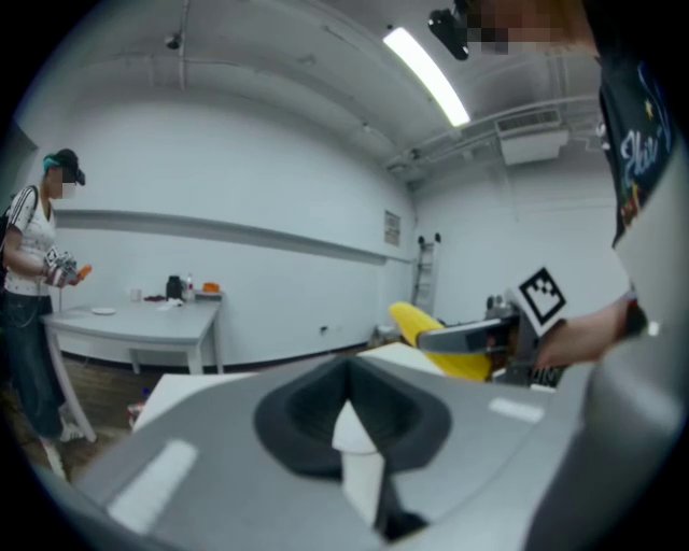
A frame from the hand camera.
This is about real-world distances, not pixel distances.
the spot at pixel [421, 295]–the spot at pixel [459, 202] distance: 1.8 m
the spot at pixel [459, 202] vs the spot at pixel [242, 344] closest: the spot at pixel [242, 344]
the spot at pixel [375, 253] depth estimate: 2.4 m
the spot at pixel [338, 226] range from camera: 2.0 m
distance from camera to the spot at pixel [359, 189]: 2.2 m
